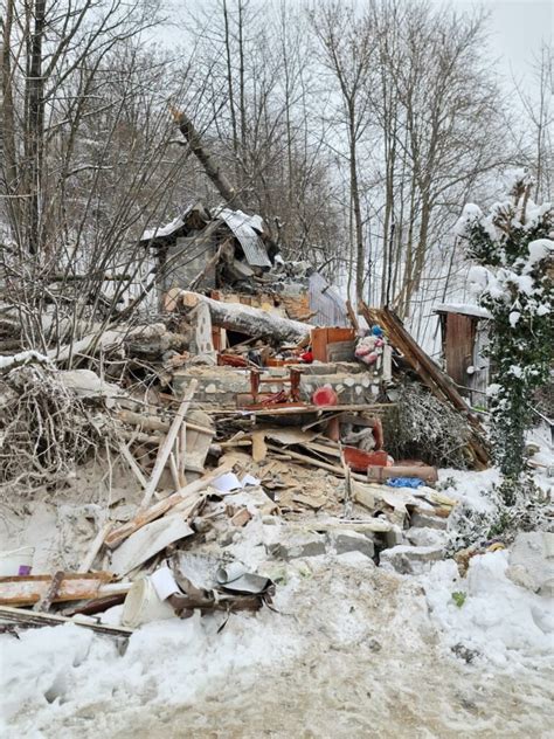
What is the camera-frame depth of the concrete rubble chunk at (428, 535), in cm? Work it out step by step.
Edges: (405, 536), (446, 537)
Physical size across the view ~ 37.8 cm
Apparent size = sqrt((446 - 405)**2 + (537 - 536)**2) = 41 px
Focal length ~ 500 px
Depth = focal length * physical size / apparent size = 500 * 37.8 / 41 = 461.0 cm
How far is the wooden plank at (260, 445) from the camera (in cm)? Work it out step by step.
Edges: (259, 431), (259, 462)
Physical size across the view ~ 37.1 cm
Apparent size = 462 - 431 = 31 px
Depth = focal length * physical size / apparent size = 500 * 37.1 / 31 = 598.4 cm
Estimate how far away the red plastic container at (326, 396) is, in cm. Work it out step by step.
Edges: (312, 397), (337, 397)
Physical size across the view ~ 34.2 cm
Apparent size = 337 - 312 = 25 px
Depth = focal length * physical size / apparent size = 500 * 34.2 / 25 = 684.0 cm
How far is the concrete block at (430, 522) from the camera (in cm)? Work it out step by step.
Edges: (410, 520), (447, 524)
Physical size across the view ~ 36.2 cm
Apparent size = sqrt((447 - 410)**2 + (524 - 520)**2) = 37 px
Depth = focal length * physical size / apparent size = 500 * 36.2 / 37 = 489.2 cm
